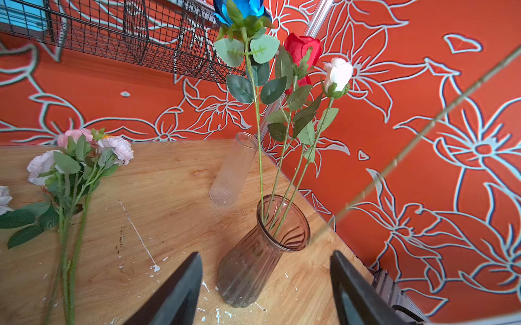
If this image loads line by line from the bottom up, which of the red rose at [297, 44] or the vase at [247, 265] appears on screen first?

the vase

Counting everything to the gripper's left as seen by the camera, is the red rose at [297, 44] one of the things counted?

no

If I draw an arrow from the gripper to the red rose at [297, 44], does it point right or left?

right

